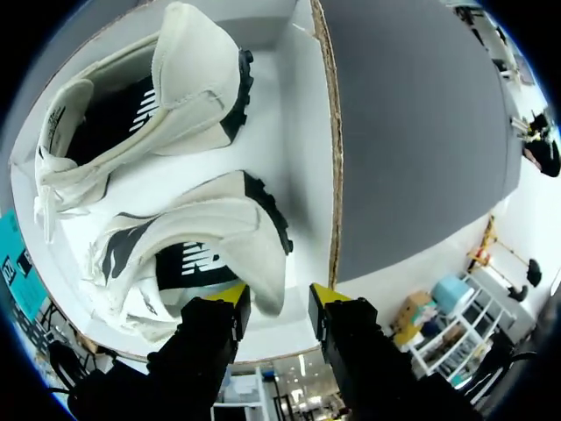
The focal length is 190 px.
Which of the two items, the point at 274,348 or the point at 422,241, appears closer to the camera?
the point at 274,348

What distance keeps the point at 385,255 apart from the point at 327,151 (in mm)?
242

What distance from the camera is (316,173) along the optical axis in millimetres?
104

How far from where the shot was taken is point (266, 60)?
129mm

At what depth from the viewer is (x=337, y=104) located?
7.0 centimetres

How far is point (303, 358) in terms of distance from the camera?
6.161 feet

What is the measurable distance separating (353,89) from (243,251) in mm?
192

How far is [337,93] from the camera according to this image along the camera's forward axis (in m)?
0.068

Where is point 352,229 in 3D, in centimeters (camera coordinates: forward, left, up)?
(22.0, -9.0, -1.8)

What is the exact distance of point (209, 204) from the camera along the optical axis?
107 mm

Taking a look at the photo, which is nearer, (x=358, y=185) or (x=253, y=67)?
(x=253, y=67)

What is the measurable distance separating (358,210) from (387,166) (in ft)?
0.219

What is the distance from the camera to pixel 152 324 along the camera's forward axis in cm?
10.9

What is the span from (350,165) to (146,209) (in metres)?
0.226

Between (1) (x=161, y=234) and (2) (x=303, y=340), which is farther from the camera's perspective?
(2) (x=303, y=340)

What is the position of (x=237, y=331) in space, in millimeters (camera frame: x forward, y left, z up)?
(76, 22, -57)

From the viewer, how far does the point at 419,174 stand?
0.211 metres
